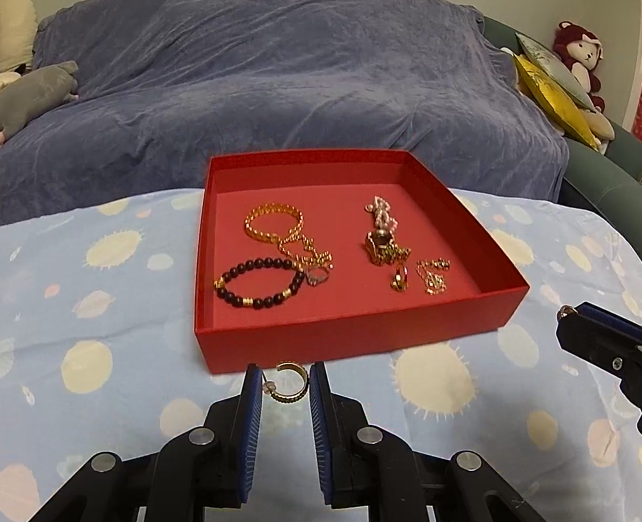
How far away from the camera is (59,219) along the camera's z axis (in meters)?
0.311

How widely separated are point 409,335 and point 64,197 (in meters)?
0.908

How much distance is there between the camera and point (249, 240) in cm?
30.5

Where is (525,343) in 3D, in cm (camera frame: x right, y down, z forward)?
(18.6, 6.7, 24.2)

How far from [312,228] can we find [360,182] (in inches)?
4.61

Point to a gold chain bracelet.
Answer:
(273,222)

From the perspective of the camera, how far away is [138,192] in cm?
72.8

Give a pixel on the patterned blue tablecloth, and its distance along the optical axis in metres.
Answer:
(24, 361), 0.169 metres

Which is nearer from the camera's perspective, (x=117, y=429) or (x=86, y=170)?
(x=117, y=429)

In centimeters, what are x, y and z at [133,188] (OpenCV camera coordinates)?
(-47.3, -19.9, 72.0)

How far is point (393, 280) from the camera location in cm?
28.0

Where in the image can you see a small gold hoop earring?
(287,385)

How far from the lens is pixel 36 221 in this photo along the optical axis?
0.310m

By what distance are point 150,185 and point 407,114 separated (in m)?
0.702

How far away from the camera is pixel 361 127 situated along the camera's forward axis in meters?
0.776

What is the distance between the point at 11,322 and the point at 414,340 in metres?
0.353

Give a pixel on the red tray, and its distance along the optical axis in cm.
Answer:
(359, 337), 20.0 cm

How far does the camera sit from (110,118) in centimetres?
65.7

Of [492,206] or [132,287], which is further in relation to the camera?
[492,206]

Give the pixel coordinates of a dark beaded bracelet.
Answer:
[258, 283]

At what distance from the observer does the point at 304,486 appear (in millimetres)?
149

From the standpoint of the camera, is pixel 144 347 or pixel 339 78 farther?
pixel 339 78

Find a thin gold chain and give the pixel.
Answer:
[432,275]
